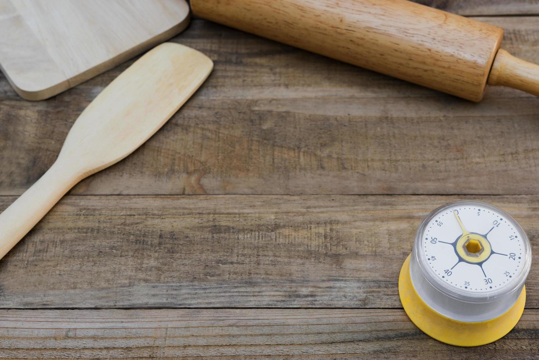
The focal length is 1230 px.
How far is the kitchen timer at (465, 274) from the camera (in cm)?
70.6
